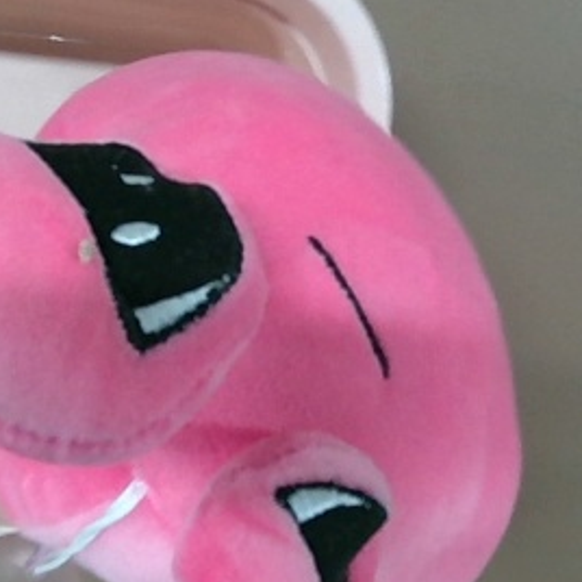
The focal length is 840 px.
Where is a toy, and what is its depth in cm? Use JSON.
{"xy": [200, 309], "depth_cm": 13.1}
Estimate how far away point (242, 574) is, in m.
0.124
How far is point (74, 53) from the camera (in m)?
0.424
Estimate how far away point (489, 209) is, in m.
0.488
